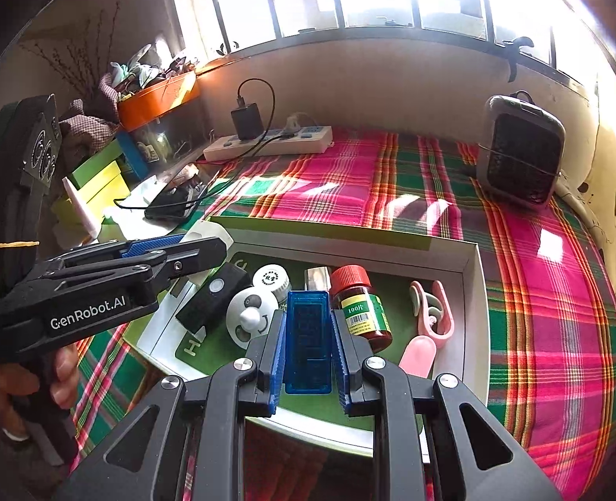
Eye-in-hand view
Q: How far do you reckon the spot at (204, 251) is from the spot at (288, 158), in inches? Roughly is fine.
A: Looks like 11 in.
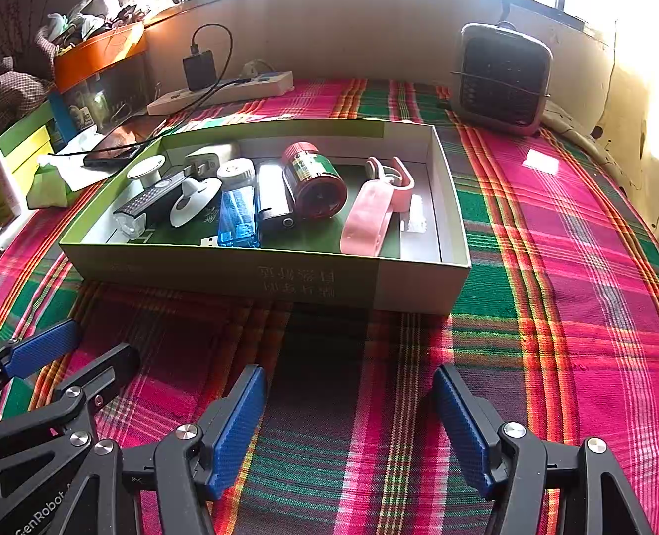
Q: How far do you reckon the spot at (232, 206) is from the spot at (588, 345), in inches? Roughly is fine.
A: Looks like 9 in.
